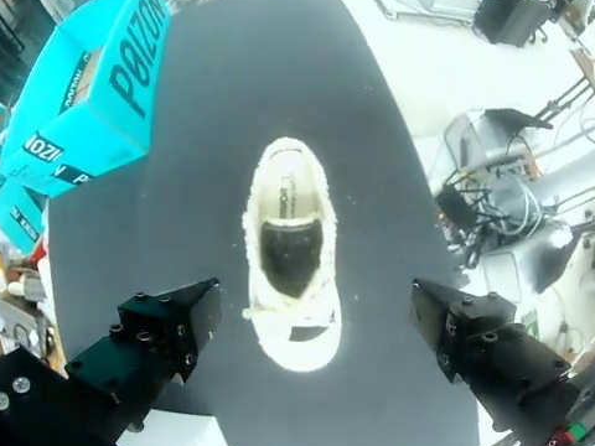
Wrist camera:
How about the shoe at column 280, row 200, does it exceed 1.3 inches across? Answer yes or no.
Yes

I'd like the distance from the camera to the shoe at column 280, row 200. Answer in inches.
11.9

